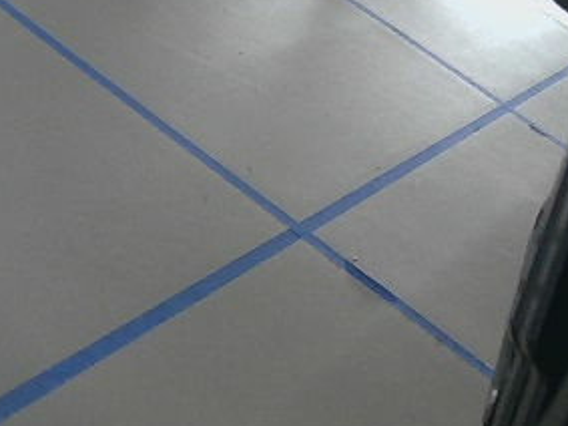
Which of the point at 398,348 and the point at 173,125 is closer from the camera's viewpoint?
the point at 398,348

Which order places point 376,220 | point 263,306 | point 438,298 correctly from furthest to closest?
point 376,220 > point 438,298 > point 263,306

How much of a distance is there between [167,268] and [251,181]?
117 millimetres

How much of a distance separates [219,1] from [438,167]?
0.244 meters

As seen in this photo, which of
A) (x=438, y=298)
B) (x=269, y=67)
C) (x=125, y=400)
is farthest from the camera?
(x=269, y=67)

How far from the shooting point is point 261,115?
28.54 inches

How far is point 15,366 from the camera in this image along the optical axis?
0.463 metres

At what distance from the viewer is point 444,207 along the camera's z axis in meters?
0.708

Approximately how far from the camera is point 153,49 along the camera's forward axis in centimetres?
74.8

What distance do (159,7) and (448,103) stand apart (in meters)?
0.250

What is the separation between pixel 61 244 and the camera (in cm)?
54.1

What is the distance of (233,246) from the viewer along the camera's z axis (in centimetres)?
58.8

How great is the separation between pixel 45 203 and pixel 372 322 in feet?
0.620

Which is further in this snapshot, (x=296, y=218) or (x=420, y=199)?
(x=420, y=199)

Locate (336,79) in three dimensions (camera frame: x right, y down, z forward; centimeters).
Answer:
(4.3, -10.9, 81.2)

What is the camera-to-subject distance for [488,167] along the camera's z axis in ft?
2.573

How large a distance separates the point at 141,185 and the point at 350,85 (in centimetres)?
26.2

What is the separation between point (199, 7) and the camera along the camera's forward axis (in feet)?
2.735

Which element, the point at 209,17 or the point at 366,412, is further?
the point at 209,17

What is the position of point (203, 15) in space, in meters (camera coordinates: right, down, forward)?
(-0.062, -0.159, 0.823)

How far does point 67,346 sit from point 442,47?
582mm

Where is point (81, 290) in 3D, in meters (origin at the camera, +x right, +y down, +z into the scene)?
(-0.099, 0.039, 0.517)

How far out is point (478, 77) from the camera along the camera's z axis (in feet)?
3.041
